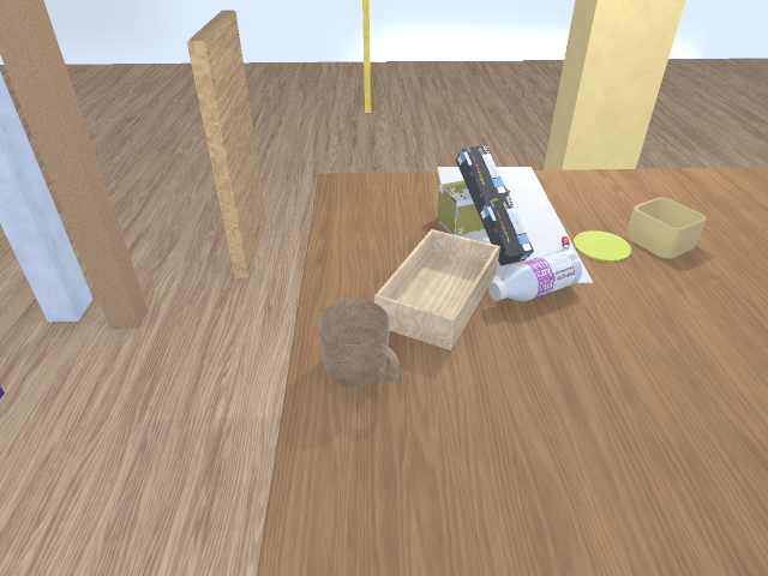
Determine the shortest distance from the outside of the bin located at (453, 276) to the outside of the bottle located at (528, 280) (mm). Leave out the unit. 9
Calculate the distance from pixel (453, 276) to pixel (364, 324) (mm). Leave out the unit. 217
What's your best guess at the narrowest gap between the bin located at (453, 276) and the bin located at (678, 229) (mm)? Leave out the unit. 289
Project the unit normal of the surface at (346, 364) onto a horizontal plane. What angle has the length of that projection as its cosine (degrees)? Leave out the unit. 3
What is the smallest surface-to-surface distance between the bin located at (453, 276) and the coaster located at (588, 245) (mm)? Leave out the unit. 175
